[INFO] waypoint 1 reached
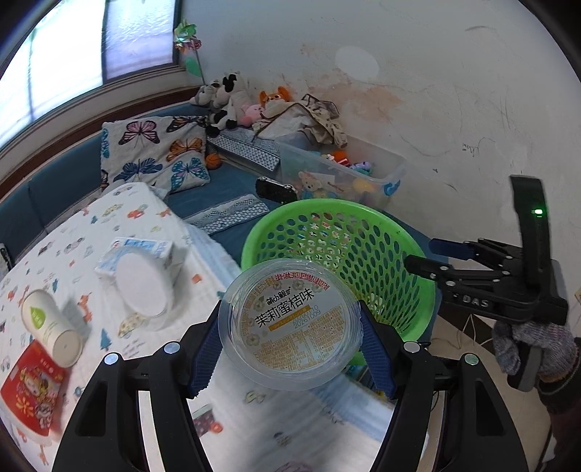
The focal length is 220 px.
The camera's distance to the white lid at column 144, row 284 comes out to 193 millimetres.
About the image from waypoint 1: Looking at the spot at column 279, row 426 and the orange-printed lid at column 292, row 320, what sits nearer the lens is the orange-printed lid at column 292, row 320.
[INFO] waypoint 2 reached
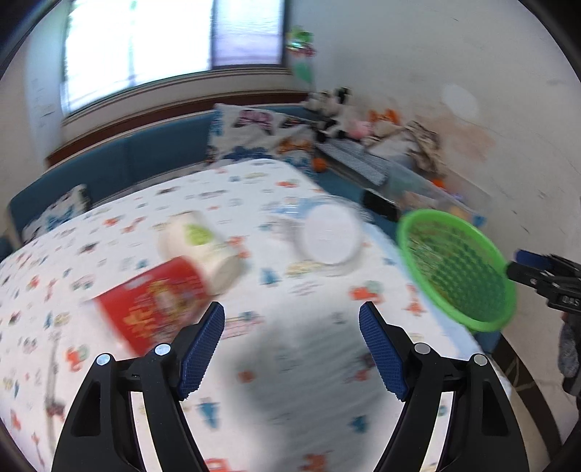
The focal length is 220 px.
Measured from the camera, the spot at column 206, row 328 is 90 millimetres away.
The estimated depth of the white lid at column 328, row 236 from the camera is 270 millimetres.
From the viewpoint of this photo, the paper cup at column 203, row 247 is 217 millimetres away.
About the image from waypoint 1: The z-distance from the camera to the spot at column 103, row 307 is 206 millimetres.
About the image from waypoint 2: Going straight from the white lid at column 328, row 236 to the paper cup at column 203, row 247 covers 146 millimetres.
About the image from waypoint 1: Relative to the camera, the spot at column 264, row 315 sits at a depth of 110 millimetres.
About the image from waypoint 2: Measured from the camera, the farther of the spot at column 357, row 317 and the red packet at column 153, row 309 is the spot at column 357, row 317.
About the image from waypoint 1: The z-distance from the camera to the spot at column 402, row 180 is 794 millimetres.
